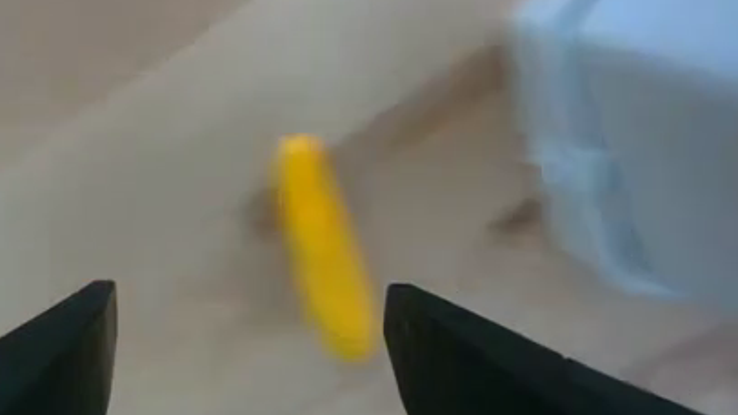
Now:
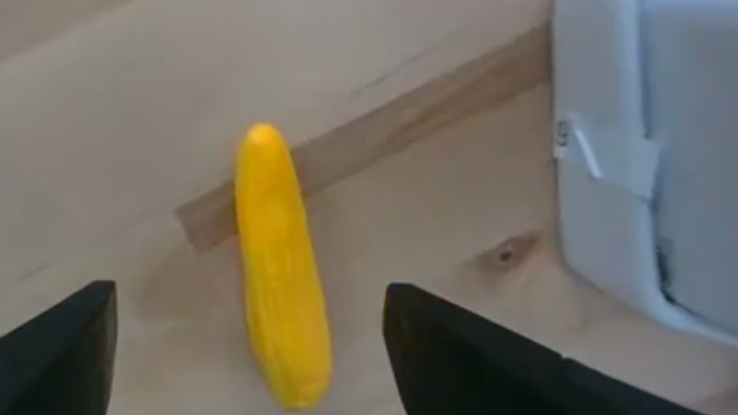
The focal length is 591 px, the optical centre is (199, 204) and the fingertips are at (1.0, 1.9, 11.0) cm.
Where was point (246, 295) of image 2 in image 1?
[298, 274]
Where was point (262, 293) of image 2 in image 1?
[309, 272]
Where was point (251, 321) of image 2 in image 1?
[303, 295]
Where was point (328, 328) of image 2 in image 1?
[369, 293]
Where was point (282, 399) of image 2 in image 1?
[337, 357]
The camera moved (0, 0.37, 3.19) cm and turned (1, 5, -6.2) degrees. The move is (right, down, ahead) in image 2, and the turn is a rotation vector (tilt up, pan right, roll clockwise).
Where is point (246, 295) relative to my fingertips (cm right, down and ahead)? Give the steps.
In image 1: (298, 274)
Lens distortion: small
With the camera's turn undone = (298, 274) rotated by (-1, -5, 6.2) degrees = (237, 291)
Shift in x = 237 - 246 = -9 px, too small to triangulate
Estimated depth ≈ 14.0 cm
Right of the camera = (x - centre x) * depth / focal length = (246 - 199) * 14.0 / 591 = 1.1 cm
Down from the camera = (y - centre y) * depth / focal length = (295 - 204) * 14.0 / 591 = 2.2 cm
From the fingertips = (right, down, depth) - fingertips = (1.1, 2.2, 14.0) - (1.0, 1.9, 11.0) = (0.1, 0.3, 3.0) cm
Would closing now pinch that exact spot? no
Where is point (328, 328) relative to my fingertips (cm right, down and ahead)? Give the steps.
In image 1: (369, 293)
Lens distortion: small
With the camera's turn undone = (369, 293) rotated by (-1, -5, 6.2) degrees = (304, 316)
Shift in x = 304 - 328 = -24 px
Pixels from centre = 304 - 199 = 105 px
Depth = (focal length * move right - pixels from centre * move ahead) / shift = (591 * 0 - 105 * 3.19) / (-24) = (0 - 334.95) / (-24) = -334.95 / (-24) = 14.0 cm
Right of the camera = (x - centre x) * depth / focal length = (328 - 199) * 14.0 / 591 = 3.1 cm
Down from the camera = (y - centre y) * depth / focal length = (328 - 204) * 14.0 / 591 = 2.9 cm
From the fingertips = (right, down, depth) - fingertips = (3.1, 2.9, 14.0) - (1.0, 1.9, 11.0) = (2.1, 1.0, 3.0) cm
Would closing now pinch that exact spot? no
